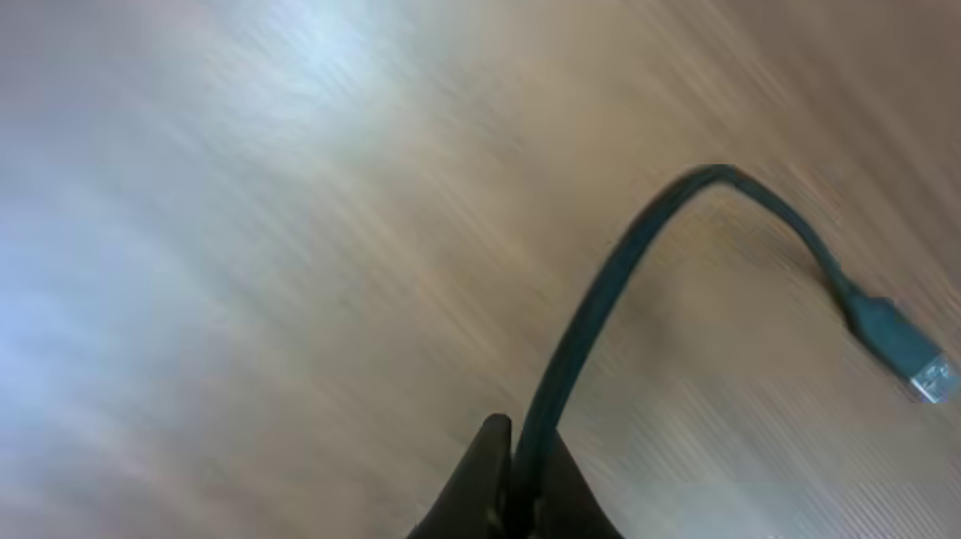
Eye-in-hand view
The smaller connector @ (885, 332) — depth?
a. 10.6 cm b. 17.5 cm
b
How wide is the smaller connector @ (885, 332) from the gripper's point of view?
1.7 cm
